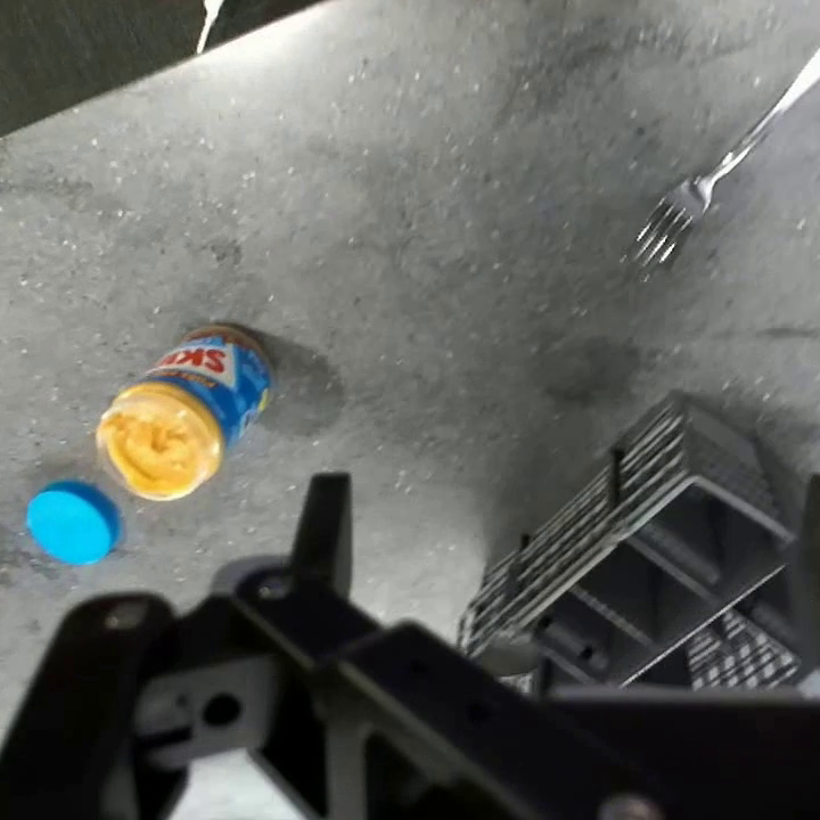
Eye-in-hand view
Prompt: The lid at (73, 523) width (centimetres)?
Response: I'd estimate 7.4 centimetres.

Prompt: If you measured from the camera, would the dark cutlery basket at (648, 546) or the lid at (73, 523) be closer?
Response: The dark cutlery basket sits closer.

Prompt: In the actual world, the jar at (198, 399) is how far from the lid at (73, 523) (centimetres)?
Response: Approximately 24.0 centimetres.

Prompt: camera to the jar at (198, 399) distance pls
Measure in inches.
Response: The jar at (198, 399) sits about 19.7 inches away.

